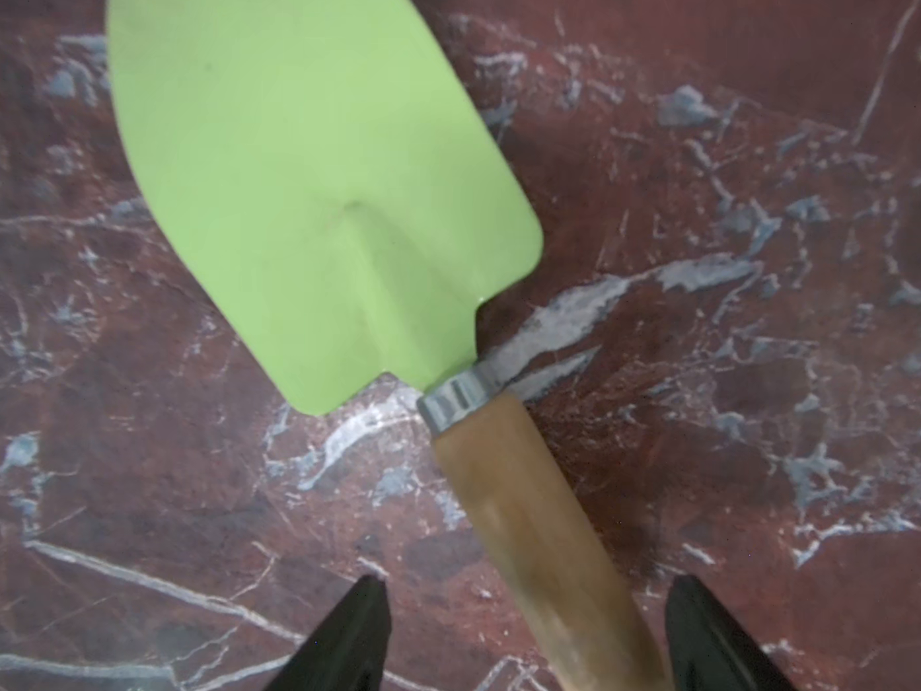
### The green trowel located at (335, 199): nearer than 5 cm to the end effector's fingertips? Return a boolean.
false

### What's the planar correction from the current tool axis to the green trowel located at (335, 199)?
4.3 cm left / 7.0 cm up

